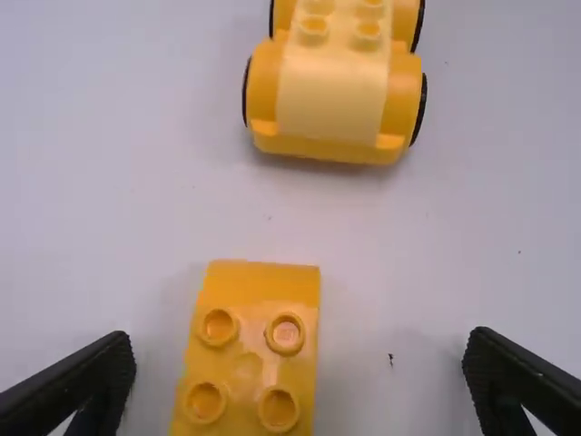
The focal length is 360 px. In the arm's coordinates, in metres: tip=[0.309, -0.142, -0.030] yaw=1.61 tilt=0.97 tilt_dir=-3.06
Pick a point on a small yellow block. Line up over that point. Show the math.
Small yellow block: pixel (251, 350)
Going straight down, the gripper lands at: (300, 350)
Error right in the image ~ -0.010 m
Error up in the image ~ -0.003 m
Image right, in the arm's axes = (cos(yaw), sin(yaw)) = (cos(1.61), sin(1.61)) = (-0.039, 0.999)
Image up, in the arm's axes = (-sin(yaw), cos(yaw)) = (-0.999, -0.039)
Move = error right * image right + error up * image up = -0.010 * (-0.039, 0.999) + (-0.003) * (-0.999, -0.039) = (0.003, -0.010) m
Target = tip + move = (0.309, -0.142) + (0.003, -0.010) = (0.312, -0.152) m
Distance to move = sqrt(0.003**2 + (-0.010)**2) = 0.010 m
Already lined up (within 0.02 m)? 0.010 < 0.02, so yes
